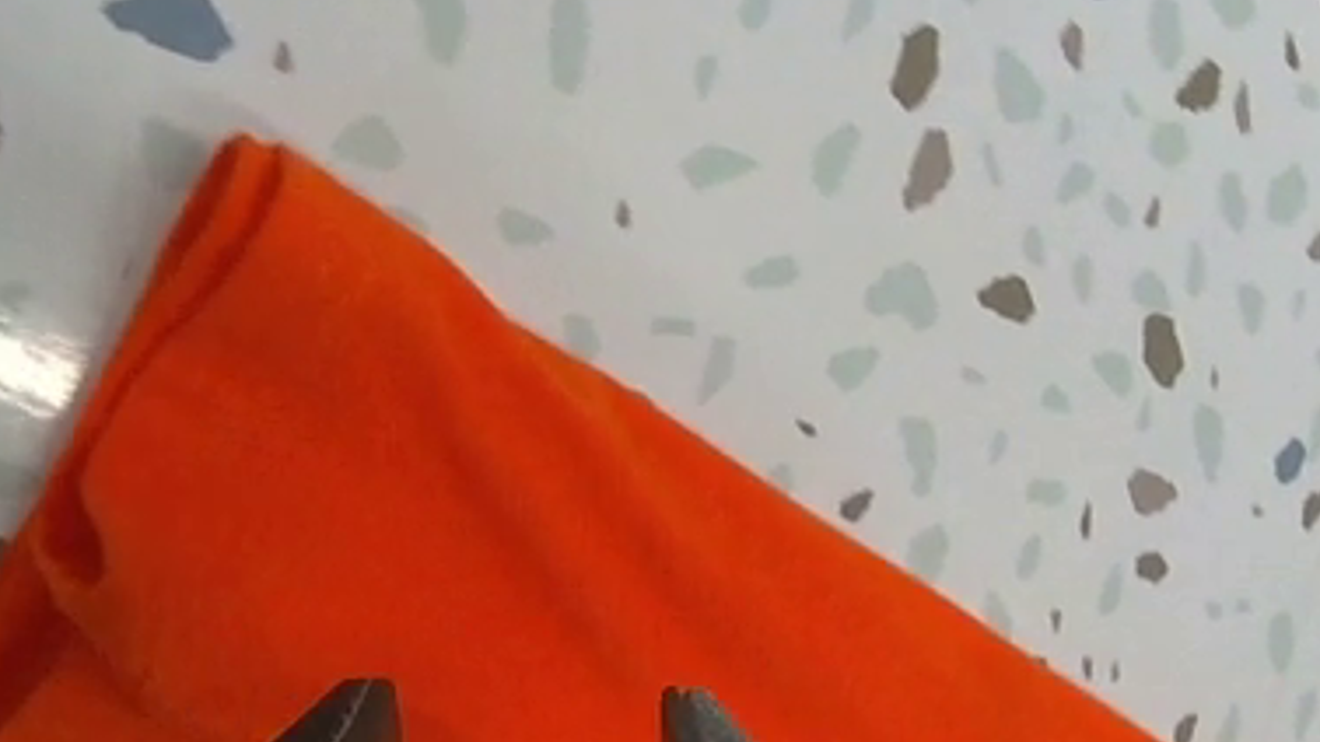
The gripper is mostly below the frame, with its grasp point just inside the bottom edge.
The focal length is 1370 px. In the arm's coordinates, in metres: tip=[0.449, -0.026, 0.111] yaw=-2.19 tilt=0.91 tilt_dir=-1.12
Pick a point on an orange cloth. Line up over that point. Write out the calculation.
Orange cloth: pixel (334, 474)
Spot straight below the gripper: (252, 596)
Gap right in the picture ≈ 0.015 m
Gap up in the picture ≈ 0.020 m
Picture right, in the arm's axes = (cos(yaw), sin(yaw)) = (cos(-2.19), sin(-2.19)) = (-0.580, -0.814)
Picture up, in the arm's axes = (-sin(yaw), cos(yaw)) = (0.814, -0.580)
Move = gap right × picture right + gap up × picture up = 0.015 × (-0.580, -0.814) + 0.020 × (0.814, -0.580) = (0.008, -0.024) m
Goal = tip + move = (0.449, -0.026) + (0.008, -0.024) = (0.457, -0.050) m
Distance to move = √(0.008² + (-0.024)²) = 0.025 m
Lined up already (within 0.02 m)? 0.025 ≥ 0.02, so no
